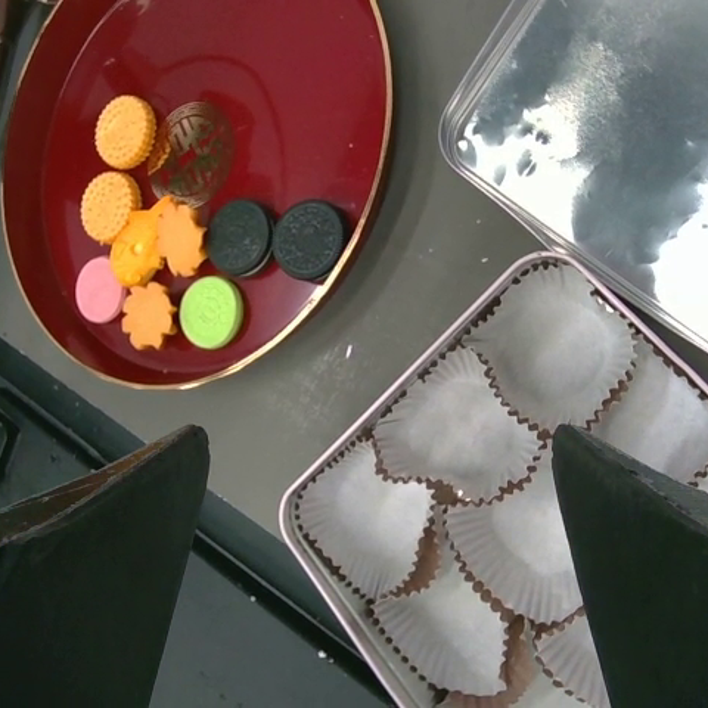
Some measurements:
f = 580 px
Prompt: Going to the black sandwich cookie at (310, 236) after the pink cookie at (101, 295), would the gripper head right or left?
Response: right

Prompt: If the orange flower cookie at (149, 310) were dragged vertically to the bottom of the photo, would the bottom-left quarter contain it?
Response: yes

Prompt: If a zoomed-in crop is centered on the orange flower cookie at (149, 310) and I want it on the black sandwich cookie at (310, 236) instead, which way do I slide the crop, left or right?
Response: right

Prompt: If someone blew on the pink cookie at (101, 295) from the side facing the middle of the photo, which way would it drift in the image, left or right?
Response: left

